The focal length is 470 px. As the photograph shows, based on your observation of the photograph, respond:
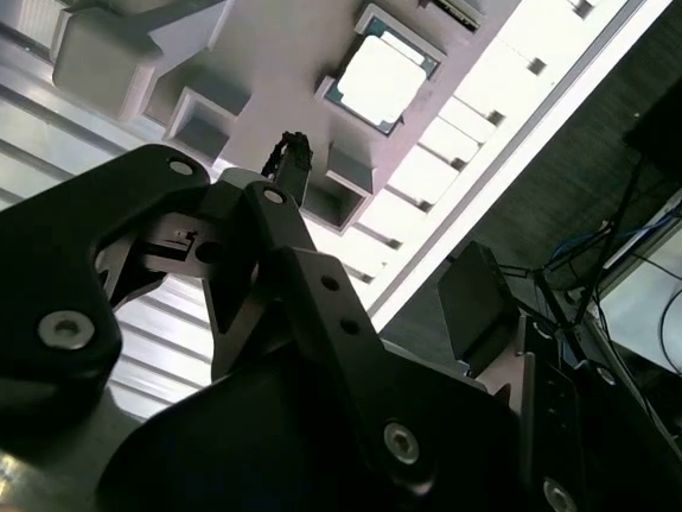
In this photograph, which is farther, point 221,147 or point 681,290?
point 681,290

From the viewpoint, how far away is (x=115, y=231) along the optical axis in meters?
0.084

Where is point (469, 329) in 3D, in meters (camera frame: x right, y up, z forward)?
(0.037, -0.021, 0.135)

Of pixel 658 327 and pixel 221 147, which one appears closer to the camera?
pixel 221 147

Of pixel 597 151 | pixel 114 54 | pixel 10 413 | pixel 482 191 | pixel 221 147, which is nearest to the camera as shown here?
pixel 10 413

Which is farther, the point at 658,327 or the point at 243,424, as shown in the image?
the point at 658,327

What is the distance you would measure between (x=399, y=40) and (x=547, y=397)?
232mm

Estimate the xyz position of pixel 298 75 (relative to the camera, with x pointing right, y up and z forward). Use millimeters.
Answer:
(-27, 113, 291)

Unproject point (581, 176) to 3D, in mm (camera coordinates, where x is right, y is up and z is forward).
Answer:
(648, 213, 1233)

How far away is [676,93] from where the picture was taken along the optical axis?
3.540 ft

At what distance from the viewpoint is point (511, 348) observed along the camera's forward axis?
117mm

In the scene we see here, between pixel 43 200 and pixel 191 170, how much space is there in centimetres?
3.4

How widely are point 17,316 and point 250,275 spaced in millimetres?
49

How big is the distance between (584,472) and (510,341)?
0.047 metres

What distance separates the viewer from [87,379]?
62 mm

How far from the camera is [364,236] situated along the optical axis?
36.6cm

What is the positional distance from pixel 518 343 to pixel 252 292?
0.216 ft

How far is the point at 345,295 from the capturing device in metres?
0.089

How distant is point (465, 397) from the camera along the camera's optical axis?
90 mm

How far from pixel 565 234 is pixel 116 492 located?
1.458 meters

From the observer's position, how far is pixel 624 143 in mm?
1176

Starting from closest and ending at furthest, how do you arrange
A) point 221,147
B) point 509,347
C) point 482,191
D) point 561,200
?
1. point 509,347
2. point 221,147
3. point 482,191
4. point 561,200

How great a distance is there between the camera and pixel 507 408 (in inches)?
3.63
